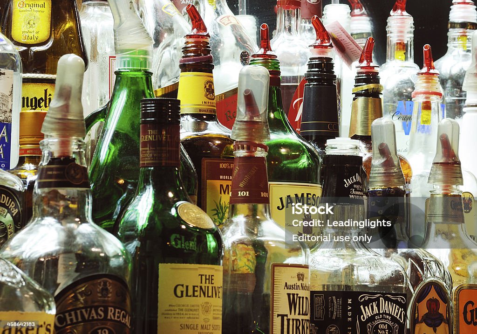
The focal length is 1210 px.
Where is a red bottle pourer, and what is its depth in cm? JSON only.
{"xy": [321, 39], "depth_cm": 131.2}
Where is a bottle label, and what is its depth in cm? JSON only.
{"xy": [216, 188], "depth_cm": 117.0}
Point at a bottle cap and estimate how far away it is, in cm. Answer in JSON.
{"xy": [66, 100], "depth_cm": 95.0}
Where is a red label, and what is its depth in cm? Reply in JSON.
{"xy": [249, 181], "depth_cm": 109.0}
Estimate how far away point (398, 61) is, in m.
1.673
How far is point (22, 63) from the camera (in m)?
1.142
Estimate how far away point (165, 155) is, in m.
1.036
